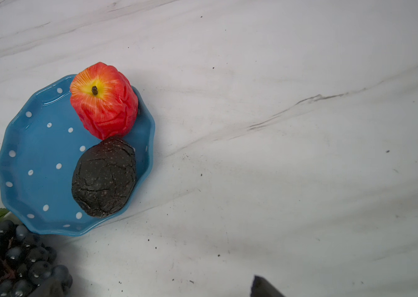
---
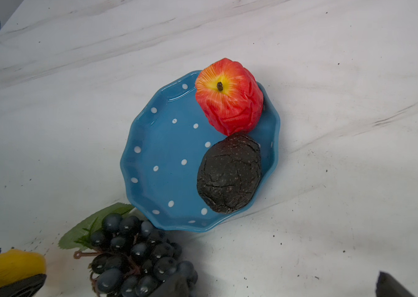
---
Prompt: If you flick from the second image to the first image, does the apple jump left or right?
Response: left

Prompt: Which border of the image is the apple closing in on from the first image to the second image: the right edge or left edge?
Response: right edge

